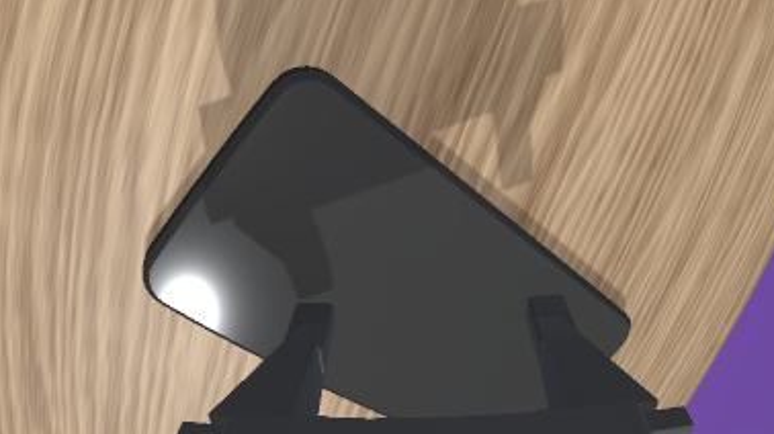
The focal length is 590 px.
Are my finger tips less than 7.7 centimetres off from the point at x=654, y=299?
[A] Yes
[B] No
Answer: B
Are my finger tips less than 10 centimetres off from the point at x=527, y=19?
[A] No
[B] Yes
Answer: B
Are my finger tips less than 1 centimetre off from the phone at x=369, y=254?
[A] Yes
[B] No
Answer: B
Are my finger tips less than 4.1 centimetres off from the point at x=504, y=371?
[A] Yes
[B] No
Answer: B
